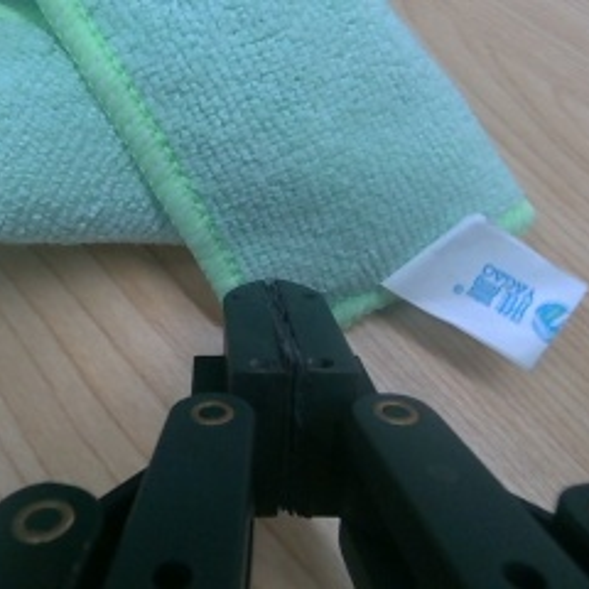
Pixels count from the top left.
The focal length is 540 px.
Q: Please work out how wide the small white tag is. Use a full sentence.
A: The physical width of the small white tag comes out to 2.0 centimetres.
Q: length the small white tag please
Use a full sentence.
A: The longest visible dimension of the small white tag is 3.0 centimetres.
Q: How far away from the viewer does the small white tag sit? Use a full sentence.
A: The small white tag has a depth from the camera of 10.6 centimetres.
